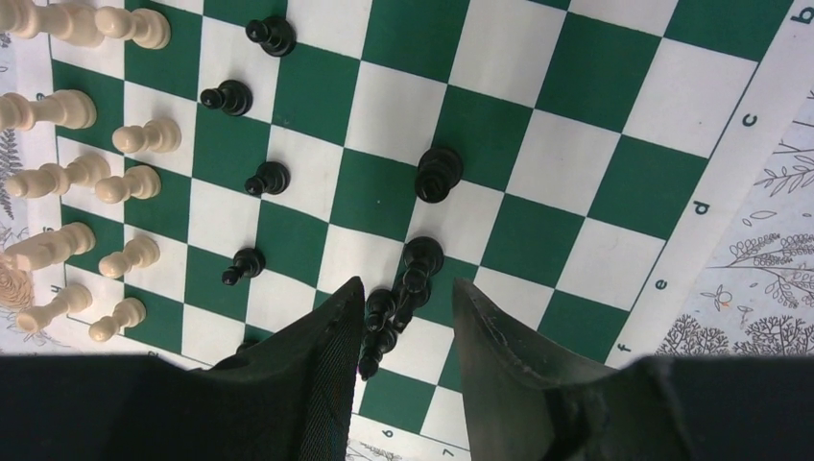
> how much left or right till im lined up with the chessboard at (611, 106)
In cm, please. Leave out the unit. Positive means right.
+8.1
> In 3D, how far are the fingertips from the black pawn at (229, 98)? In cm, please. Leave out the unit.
11.2
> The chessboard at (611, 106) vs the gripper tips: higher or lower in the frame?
higher
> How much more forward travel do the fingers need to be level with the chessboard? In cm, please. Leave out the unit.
6.4
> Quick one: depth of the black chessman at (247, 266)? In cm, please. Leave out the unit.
20.6
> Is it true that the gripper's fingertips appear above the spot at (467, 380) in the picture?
yes
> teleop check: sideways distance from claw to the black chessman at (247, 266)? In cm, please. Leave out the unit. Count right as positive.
-8.1
